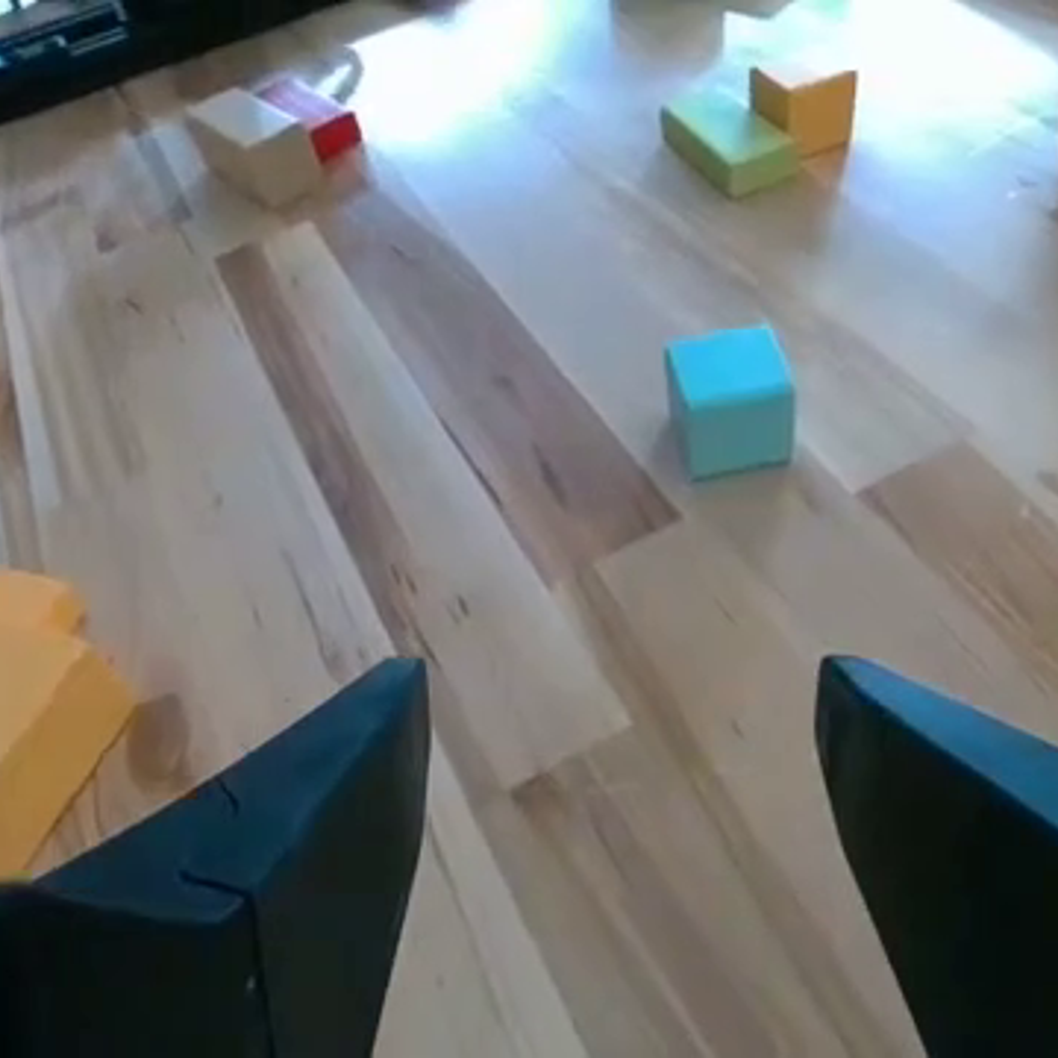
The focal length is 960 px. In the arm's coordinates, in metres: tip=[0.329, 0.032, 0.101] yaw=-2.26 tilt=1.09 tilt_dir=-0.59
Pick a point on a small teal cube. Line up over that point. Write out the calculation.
Small teal cube: at (730, 398)
Going straight down, the gripper lands at: (695, 984)
Gap right in the image ≈ 0.025 m
Gap up in the image ≈ 0.138 m
Image right, in the arm's axes = (cos(yaw), sin(yaw)) = (cos(-2.26), sin(-2.26)) = (-0.636, -0.772)
Image up, in the arm's axes = (-sin(yaw), cos(yaw)) = (0.772, -0.636)
Move = gap right * image right + gap up * image up = 0.025 * (-0.636, -0.772) + 0.138 * (0.772, -0.636) = (0.091, -0.107) m
New position = tip + move = (0.329, 0.032) + (0.091, -0.107) = (0.420, -0.075) m
Distance to move = sqrt(0.091^2 + (-0.107)^2) = 0.140 m
Lined up to begin with (within 0.02 m)? 0.140 >= 0.02, so no
